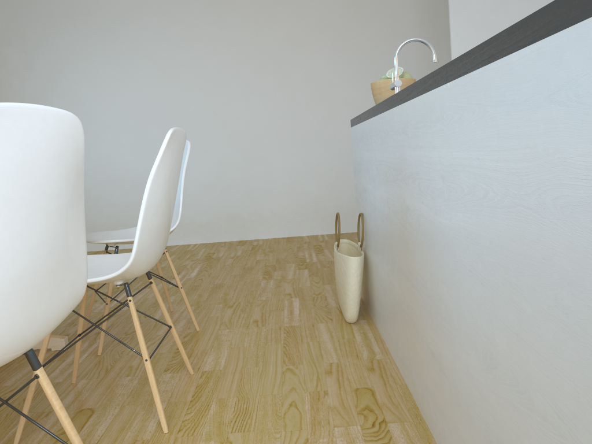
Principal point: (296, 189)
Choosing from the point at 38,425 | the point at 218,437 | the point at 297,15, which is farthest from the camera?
the point at 297,15

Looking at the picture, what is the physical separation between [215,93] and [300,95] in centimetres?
81

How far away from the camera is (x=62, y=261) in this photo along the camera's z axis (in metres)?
0.98

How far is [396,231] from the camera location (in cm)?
168

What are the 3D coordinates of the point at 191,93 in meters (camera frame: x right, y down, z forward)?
(-1.00, -0.91, 4.87)

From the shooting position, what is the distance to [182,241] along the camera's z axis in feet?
16.3

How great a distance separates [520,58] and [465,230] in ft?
1.27

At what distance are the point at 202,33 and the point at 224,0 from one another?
1.22ft

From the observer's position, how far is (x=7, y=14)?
189 inches

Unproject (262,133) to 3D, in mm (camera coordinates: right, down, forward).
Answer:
(-319, -541, 4905)

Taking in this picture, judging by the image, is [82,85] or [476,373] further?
[82,85]

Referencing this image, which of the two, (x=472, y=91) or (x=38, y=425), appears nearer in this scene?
(x=472, y=91)

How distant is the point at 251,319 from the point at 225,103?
283 cm

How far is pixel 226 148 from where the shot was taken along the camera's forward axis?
4913mm

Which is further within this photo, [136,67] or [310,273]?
[136,67]

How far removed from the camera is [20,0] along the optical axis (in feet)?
15.7

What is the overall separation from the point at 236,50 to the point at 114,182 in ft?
5.66

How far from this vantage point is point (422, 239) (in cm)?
135

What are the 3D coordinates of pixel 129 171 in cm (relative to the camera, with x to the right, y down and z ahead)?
(-160, -18, 491)

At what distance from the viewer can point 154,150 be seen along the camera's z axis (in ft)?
16.1

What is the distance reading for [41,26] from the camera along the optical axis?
15.8ft

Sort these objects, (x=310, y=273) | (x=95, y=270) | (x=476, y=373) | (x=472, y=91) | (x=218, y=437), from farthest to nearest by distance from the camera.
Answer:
1. (x=310, y=273)
2. (x=95, y=270)
3. (x=218, y=437)
4. (x=476, y=373)
5. (x=472, y=91)

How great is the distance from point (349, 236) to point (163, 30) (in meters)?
2.61
